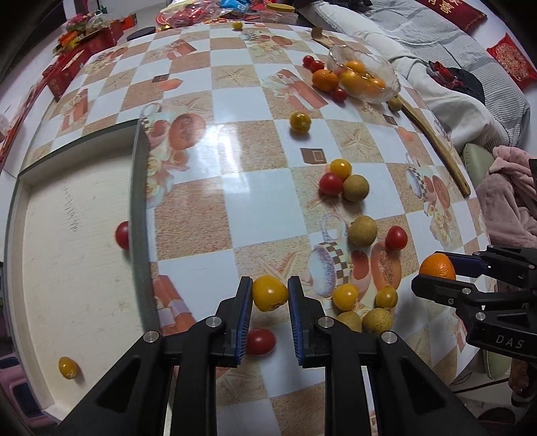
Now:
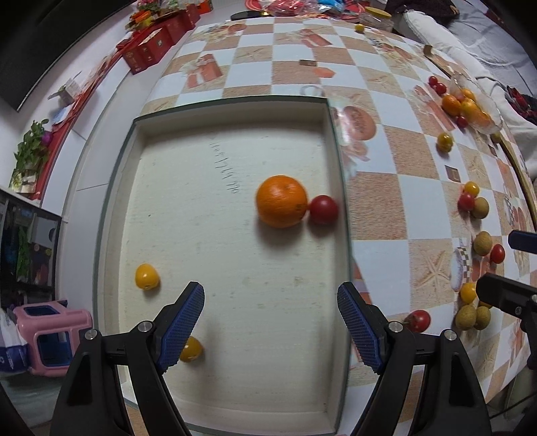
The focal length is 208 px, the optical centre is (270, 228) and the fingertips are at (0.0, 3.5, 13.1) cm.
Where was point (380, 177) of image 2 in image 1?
[198, 185]
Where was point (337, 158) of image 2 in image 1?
[132, 182]
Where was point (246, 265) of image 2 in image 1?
[84, 294]
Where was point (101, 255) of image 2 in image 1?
[10, 300]
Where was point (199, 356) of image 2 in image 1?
[77, 372]
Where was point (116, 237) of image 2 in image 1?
[18, 282]
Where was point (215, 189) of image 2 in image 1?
[64, 230]
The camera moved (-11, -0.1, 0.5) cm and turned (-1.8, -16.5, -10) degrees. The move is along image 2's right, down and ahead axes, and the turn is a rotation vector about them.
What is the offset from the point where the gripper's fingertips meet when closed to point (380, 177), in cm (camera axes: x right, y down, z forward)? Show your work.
Match in image 1: (198, 185)
Lens distortion: too large to triangulate
Depth by eye ≈ 17.6 cm
Right of the camera ≈ 10.6 cm
Down from the camera ≈ -5.0 cm
Offset = (right, down, depth) - fingertips = (10.6, -5.0, 17.6) - (0.0, 3.5, 13.1) = (10.6, -8.5, 4.5) cm
Is that point where the fingertips would close? no
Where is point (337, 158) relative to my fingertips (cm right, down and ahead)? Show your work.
Match in image 1: (132, 182)
Lens distortion: too large to triangulate
Depth by eye ≈ 14.9 cm
Right of the camera ≈ 5.2 cm
Down from the camera ≈ -5.5 cm
Offset = (right, down, depth) - fingertips = (5.2, -5.5, 14.9) - (0.0, 3.5, 13.1) = (5.2, -9.0, 1.8) cm
Is that point where the fingertips would close? no
